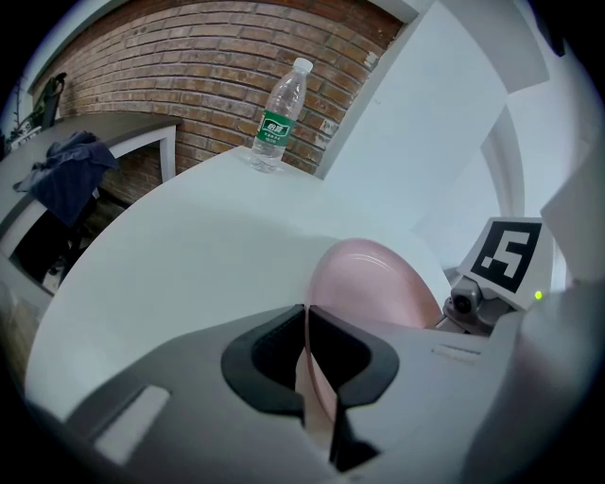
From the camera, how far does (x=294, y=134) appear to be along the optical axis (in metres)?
0.47

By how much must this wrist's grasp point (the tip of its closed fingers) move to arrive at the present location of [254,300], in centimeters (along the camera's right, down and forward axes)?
(-5.3, 0.0, 0.5)

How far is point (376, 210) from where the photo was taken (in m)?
0.46

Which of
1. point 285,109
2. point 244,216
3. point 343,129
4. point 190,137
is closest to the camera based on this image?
point 244,216

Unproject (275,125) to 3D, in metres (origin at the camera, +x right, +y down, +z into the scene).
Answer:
(-0.054, -0.201, 0.209)

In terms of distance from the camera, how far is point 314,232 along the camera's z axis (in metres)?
0.22

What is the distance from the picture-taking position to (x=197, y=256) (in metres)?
0.11

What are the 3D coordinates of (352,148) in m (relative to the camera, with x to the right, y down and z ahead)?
(0.124, -0.243, 0.337)

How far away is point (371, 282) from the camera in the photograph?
0.18m

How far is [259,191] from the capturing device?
0.23 metres

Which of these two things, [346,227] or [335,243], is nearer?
[335,243]

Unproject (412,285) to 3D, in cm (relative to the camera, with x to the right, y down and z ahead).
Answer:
(17.5, 7.7, 19.6)

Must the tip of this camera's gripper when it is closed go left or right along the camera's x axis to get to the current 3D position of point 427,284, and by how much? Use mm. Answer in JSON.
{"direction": "right", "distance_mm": 303}

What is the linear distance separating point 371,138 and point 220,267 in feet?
1.41

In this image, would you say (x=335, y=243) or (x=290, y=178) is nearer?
(x=335, y=243)

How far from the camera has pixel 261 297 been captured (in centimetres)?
11.9

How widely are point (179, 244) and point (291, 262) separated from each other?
119 mm

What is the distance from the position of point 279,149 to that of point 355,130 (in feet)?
0.70

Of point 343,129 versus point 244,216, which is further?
point 343,129

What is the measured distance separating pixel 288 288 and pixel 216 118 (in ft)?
2.20

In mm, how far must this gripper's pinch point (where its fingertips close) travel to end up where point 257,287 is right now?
55

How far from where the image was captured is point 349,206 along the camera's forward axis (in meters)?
0.35

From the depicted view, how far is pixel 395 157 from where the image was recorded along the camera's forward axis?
33.6 centimetres

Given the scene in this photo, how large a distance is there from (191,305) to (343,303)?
0.15 metres

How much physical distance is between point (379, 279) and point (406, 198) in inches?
15.01

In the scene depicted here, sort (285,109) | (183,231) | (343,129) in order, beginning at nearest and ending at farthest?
(183,231)
(285,109)
(343,129)

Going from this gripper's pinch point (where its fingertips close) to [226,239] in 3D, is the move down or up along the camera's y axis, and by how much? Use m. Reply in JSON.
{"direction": "up", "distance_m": 0.053}
